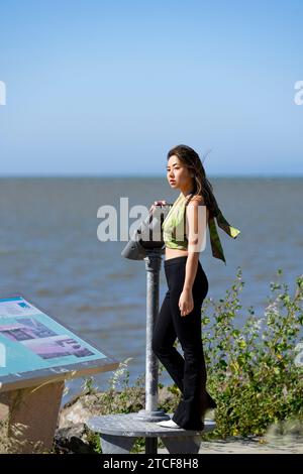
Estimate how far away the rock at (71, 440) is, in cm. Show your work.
Endpoints: (53, 449), (93, 449)
Physical span: about 25.7 cm
Span in the image = 93 - 53 = 40 px
Focal length: about 1750 px
Depth = focal length * physical span / span in the image = 1750 * 25.7 / 40 = 1124.4 cm
